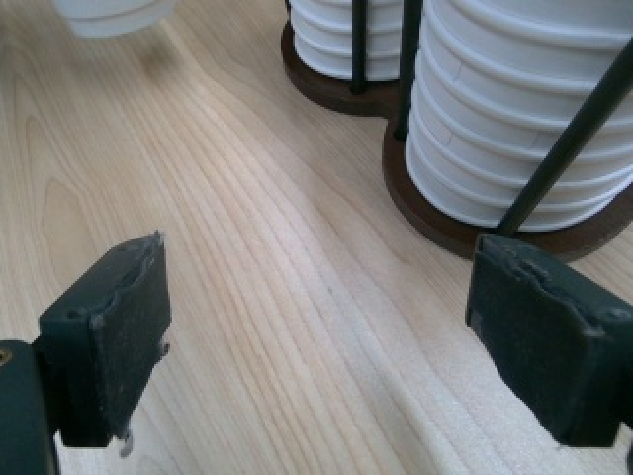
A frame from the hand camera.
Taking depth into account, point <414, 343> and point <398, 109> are 10.0 cm apart.
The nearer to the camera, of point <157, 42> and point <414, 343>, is point <414, 343>.
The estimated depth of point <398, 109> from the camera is 19.3 cm.
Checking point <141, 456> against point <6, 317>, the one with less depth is point <141, 456>.
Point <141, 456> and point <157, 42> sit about 24.5 cm from each other.
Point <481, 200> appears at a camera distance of 16.1 cm.
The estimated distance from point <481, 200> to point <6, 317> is 21.1 cm.
